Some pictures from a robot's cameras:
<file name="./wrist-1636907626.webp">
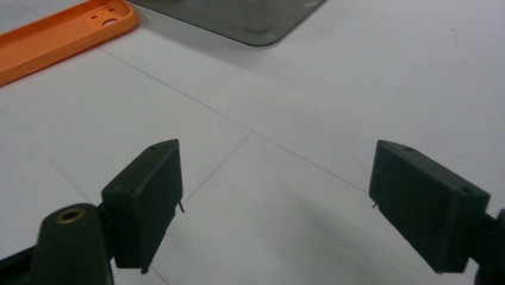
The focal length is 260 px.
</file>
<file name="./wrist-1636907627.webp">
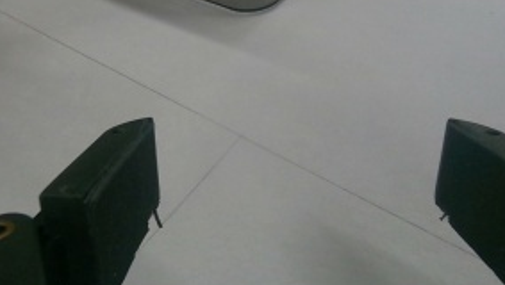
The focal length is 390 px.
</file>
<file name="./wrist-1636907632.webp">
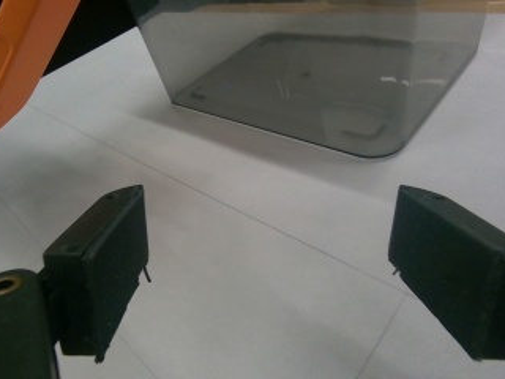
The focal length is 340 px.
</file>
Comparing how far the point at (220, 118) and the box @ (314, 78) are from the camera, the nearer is the box @ (314, 78).
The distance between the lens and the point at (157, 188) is 24.2 centimetres.
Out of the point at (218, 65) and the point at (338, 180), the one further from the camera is the point at (218, 65).
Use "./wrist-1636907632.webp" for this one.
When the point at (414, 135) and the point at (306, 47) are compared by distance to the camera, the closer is the point at (306, 47).
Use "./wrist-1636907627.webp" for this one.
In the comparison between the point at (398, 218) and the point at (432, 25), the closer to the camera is the point at (398, 218).
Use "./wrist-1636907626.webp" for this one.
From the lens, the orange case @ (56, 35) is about 26.2 centimetres away.
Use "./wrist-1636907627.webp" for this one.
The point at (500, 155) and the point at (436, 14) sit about 15.7 centimetres from each other.
